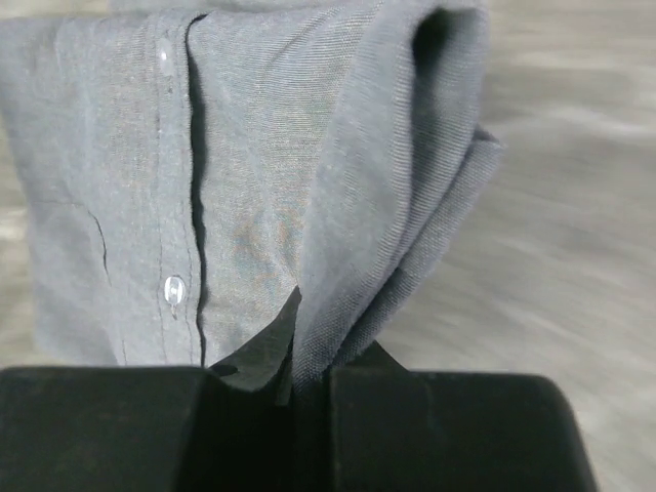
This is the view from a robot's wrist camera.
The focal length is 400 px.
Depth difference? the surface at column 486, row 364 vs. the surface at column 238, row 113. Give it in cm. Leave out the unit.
7.5

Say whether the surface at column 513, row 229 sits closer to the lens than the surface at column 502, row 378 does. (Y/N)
N

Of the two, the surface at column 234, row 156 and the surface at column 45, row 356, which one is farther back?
surface at column 45, row 356

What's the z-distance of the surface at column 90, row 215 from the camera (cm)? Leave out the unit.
22.4

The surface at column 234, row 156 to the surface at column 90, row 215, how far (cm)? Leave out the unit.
10.2

